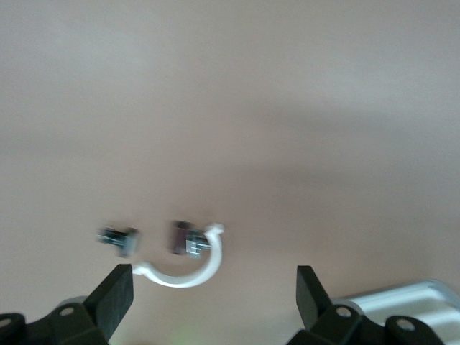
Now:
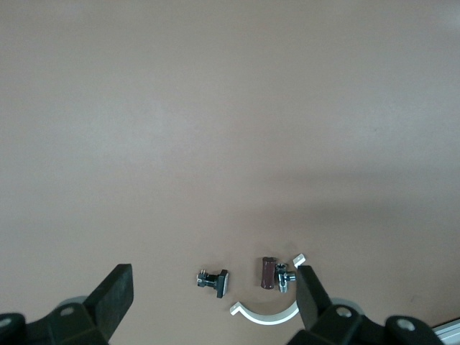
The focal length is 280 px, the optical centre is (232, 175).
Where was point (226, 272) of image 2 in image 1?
[136, 232]
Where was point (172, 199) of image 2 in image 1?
[73, 144]
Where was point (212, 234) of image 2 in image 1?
[121, 190]
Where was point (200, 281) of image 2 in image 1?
[104, 238]
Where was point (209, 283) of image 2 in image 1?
[115, 241]
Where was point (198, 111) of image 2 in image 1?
[112, 37]
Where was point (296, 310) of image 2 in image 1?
[205, 276]
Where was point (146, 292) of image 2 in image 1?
[41, 242]
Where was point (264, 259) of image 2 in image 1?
[177, 223]
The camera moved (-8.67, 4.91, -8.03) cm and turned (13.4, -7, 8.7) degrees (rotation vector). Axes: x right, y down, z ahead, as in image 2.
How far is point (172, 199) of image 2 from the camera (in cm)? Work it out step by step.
In image 1: (73, 144)
Lens distortion: small
Without the rotation = (73, 144) rotated by (-13.4, 7, -8.7) degrees = (116, 230)
Parallax in x = 116 − 172 = -56 px
Pixels from centre = 116 − 232 = -116 px
Depth = (focal length × move right − pixels from centre × move ahead) ÷ parallax = (280 × (-8.67) − (-116) × (-8.03)) ÷ (-56) = (-2427.6 − 931.48) ÷ (-56) = -3359.08 ÷ (-56) = 60.0 cm
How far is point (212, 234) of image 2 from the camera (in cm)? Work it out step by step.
In image 1: (121, 190)
Lens distortion: small
Without the rotation = (121, 190) rotated by (-13.4, 7, -8.7) degrees = (163, 270)
Parallax in x = 163 − 212 = -49 px
Pixels from centre = 163 − 232 = -69 px
Depth = (focal length × move right − pixels from centre × move ahead) ÷ parallax = (280 × (-8.67) − (-69) × (-8.03)) ÷ (-49) = (-2427.6 − 554.07) ÷ (-49) = -2981.67 ÷ (-49) = 60.9 cm
